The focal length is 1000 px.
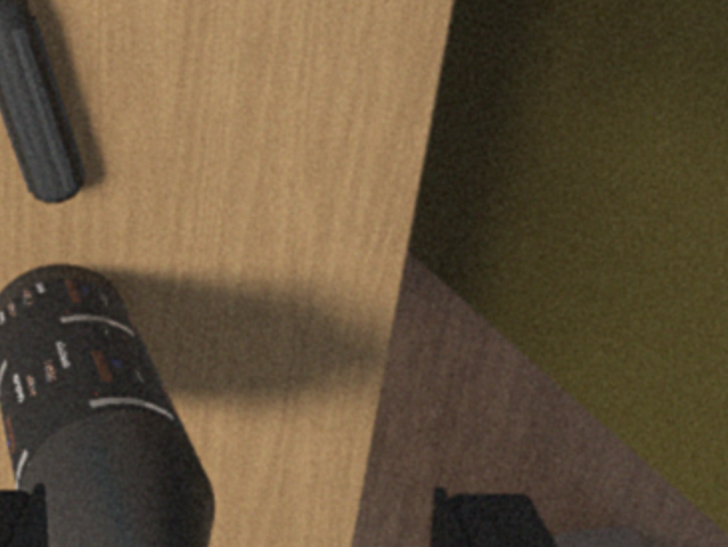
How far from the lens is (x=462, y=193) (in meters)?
1.066

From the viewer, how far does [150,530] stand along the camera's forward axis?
273 mm

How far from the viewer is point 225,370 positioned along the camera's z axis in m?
0.455

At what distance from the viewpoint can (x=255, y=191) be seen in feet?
1.390

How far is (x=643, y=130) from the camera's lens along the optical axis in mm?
823

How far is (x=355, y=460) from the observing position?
51.0cm
